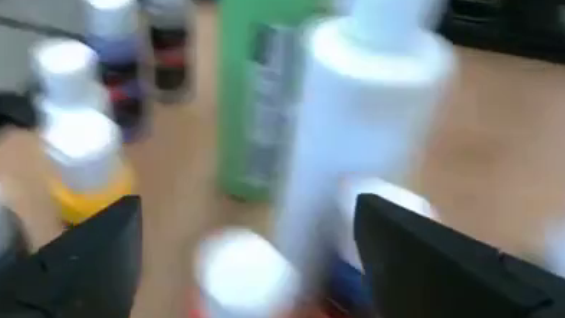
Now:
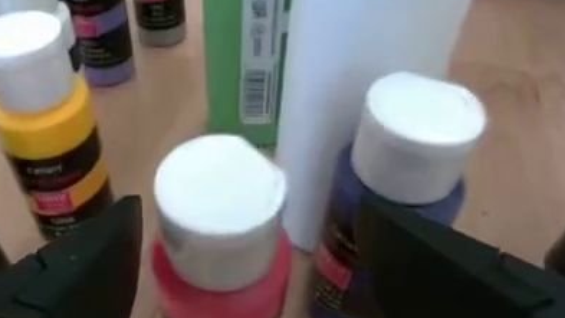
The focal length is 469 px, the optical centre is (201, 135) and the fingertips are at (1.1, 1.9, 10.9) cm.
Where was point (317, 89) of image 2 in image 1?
[314, 181]
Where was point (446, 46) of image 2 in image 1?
[408, 156]
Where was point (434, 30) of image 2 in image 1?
[399, 148]
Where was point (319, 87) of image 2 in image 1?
[316, 179]
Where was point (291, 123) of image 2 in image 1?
[293, 200]
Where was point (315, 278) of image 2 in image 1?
out of view
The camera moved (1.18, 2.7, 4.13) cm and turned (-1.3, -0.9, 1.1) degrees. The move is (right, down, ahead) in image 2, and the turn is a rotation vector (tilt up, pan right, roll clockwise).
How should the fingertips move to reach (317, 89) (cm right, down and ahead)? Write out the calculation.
Same point in image 1: (314, 181)
Lens distortion: small
With the camera's turn undone = (314, 181) rotated by (1.3, 0.9, -1.1) degrees = (322, 168)
Shift in y = 168 - 89 = 79 px
Pixels from centre = 168 - 135 = 33 px
Depth = (focal length * move down - pixels from centre * move ahead) / shift = (469 * 2.7 - 33 * 4.13) / 79 = (1266.3 - 136.29) / 79 = 1130.01 / 79 = 14.3 cm
Right of the camera = (x - centre x) * depth / focal length = (317 - 201) * 14.3 / 469 = 3.5 cm
Down from the camera = (y - centre y) * depth / focal length = (89 - 135) * 14.3 / 469 = -1.4 cm
From the fingertips = (right, down, depth) - fingertips = (3.5, -1.4, 14.3) - (1.1, 1.9, 10.9) = (2.4, -3.3, 3.4) cm
Would the fingertips close on that exact spot? no
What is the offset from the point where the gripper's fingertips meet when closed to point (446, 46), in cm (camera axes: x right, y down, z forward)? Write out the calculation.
Same point in image 1: (408, 156)
Lens distortion: small
With the camera's turn undone = (408, 156) rotated by (1.3, 0.9, -1.1) degrees = (417, 141)
Shift in y = 141 - 46 = 95 px
Pixels from centre = 141 - 135 = 6 px
Depth = (focal length * move down - pixels from centre * move ahead) / shift = (469 * 2.7 - 6 * 4.13) / 95 = (1266.3 - 24.78) / 95 = 1241.52 / 95 = 13.1 cm
Right of the camera = (x - centre x) * depth / focal length = (446 - 201) * 13.1 / 469 = 6.8 cm
Down from the camera = (y - centre y) * depth / focal length = (46 - 135) * 13.1 / 469 = -2.5 cm
From the fingertips = (right, down, depth) - fingertips = (6.8, -2.5, 13.1) - (1.1, 1.9, 10.9) = (5.7, -4.4, 2.2) cm
Would the fingertips close on that exact spot? no
